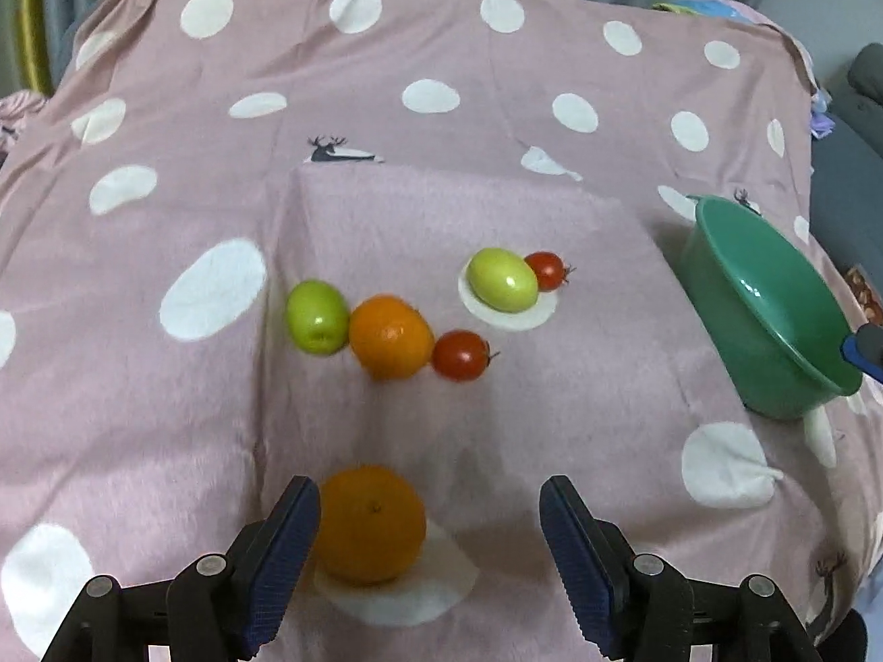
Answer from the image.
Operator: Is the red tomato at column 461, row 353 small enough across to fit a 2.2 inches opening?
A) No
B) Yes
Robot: B) Yes
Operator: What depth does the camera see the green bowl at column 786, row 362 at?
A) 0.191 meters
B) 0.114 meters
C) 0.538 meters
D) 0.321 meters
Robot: A) 0.191 meters
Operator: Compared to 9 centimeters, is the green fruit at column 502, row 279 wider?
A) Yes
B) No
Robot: B) No
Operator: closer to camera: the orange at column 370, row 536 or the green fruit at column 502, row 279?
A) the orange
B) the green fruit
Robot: A) the orange
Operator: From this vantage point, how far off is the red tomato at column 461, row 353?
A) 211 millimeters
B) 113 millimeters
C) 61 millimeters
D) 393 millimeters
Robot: A) 211 millimeters
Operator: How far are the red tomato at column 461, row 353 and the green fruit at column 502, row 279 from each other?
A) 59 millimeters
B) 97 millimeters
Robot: A) 59 millimeters
